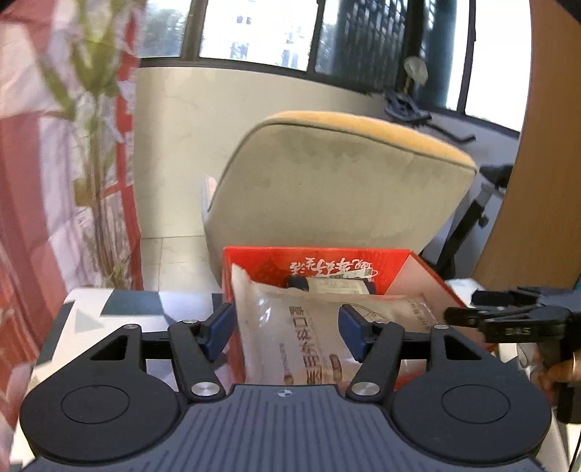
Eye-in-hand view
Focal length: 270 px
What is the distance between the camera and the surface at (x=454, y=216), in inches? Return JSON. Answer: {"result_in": 44.8}
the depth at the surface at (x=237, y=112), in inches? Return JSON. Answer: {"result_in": 52.8}
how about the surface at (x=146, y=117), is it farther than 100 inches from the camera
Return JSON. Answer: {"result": false}
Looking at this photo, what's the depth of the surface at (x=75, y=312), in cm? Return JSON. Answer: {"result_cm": 33.5}
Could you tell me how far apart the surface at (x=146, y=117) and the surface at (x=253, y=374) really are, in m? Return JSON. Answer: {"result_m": 1.437}
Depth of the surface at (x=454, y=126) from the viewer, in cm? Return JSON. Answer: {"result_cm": 120.8}
